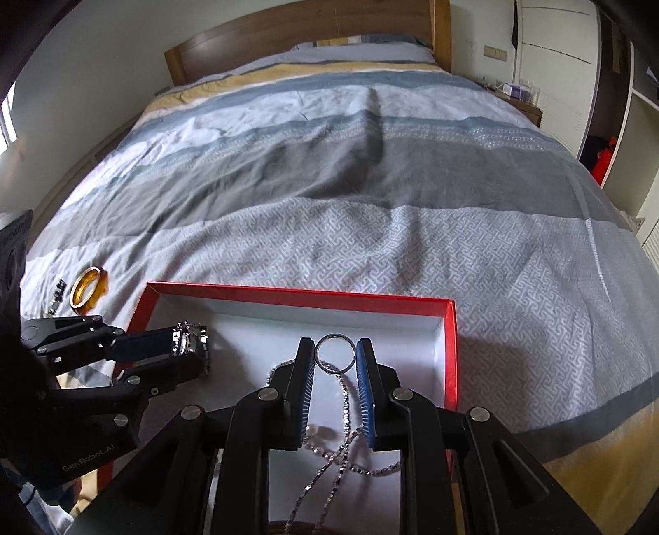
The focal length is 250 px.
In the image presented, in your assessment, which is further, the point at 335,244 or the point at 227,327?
the point at 335,244

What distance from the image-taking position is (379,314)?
0.130 metres

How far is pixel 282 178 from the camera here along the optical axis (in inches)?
10.13

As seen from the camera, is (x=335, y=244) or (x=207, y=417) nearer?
(x=207, y=417)

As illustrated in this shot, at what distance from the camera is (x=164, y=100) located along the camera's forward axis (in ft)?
3.002

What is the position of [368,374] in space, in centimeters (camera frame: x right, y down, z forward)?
(1.3, 3.6, 9.2)

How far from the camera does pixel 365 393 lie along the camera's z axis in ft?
0.281

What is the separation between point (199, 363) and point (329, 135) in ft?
1.048

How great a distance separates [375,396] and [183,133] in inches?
30.21

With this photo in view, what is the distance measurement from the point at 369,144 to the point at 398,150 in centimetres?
3.5

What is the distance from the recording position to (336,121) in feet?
1.134

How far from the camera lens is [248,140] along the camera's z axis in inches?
14.15

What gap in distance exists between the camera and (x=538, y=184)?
20.8 cm

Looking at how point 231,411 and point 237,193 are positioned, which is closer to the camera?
point 231,411

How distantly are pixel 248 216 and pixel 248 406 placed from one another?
17.7 centimetres

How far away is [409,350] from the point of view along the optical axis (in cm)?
13.6

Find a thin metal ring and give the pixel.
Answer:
(335, 359)

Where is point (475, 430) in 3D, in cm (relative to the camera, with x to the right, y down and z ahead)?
(4.2, 4.5, 5.8)
